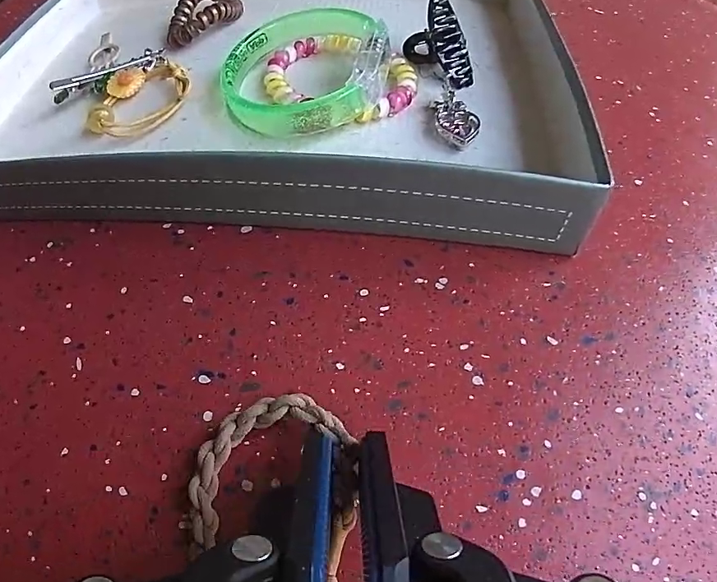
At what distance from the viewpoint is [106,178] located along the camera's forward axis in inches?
6.16

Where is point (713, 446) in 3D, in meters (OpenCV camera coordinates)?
(0.119, 0.049, 0.133)

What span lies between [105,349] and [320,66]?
0.522 feet

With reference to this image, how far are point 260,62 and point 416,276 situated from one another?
135 mm

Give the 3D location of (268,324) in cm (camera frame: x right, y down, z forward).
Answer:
(-2.8, 1.0, 15.6)

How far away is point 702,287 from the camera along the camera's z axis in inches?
6.57

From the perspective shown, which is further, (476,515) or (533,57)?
(533,57)

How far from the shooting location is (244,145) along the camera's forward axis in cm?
19.5

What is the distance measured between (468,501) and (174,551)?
0.081 m

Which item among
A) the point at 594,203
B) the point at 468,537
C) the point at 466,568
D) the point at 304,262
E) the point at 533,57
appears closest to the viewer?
the point at 466,568

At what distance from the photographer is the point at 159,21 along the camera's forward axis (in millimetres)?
263

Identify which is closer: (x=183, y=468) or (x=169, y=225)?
(x=183, y=468)

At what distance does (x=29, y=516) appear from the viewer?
11.8 cm

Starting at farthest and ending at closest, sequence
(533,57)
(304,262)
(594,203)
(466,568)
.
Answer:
(533,57)
(304,262)
(594,203)
(466,568)

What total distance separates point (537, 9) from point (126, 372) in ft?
0.818

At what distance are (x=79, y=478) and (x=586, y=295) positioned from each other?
0.175 metres

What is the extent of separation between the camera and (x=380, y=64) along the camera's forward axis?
188 millimetres

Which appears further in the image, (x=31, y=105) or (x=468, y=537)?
(x=31, y=105)

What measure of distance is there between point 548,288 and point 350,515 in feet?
0.323

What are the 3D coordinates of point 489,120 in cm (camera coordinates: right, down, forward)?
(5.7, -7.4, 20.6)

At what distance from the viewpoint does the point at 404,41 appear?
222 millimetres

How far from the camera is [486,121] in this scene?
20.6 cm

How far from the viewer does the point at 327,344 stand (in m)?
0.152
